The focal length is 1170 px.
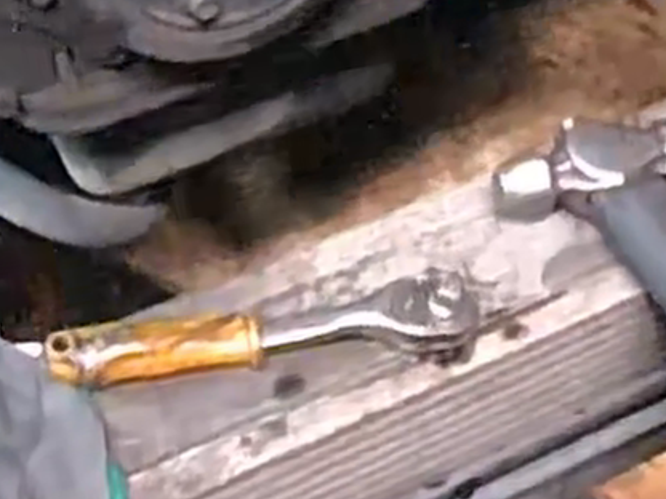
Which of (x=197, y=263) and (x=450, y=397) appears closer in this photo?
(x=450, y=397)

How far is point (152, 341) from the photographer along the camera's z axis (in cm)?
48.0

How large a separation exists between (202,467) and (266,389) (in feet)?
0.14

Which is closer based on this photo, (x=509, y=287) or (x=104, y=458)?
(x=104, y=458)

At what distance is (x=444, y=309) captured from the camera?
494mm

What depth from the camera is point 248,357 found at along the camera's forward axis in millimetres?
486

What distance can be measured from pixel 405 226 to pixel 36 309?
1.908 feet

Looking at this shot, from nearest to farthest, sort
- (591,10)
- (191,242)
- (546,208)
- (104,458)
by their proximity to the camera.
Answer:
1. (104,458)
2. (546,208)
3. (191,242)
4. (591,10)

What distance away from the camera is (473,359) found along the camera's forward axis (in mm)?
508

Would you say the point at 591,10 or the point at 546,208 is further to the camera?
the point at 591,10

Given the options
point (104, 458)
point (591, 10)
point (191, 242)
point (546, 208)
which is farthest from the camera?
point (591, 10)

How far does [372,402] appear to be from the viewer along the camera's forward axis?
0.50 m

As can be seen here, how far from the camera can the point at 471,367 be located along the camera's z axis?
0.51m

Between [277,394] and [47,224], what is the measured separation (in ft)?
0.90

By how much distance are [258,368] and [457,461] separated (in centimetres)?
10.7

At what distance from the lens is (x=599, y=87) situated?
1.14m

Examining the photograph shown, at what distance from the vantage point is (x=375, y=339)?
497mm

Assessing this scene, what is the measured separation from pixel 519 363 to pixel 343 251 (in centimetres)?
9.3

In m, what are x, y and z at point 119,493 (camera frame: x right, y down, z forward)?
(-0.085, 0.097, 0.466)

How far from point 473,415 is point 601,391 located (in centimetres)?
6.3

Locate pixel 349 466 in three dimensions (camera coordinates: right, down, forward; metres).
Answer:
(0.007, 0.096, 0.518)

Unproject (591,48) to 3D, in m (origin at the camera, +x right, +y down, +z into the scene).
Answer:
(0.261, -0.203, 1.172)

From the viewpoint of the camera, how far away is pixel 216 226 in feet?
3.48
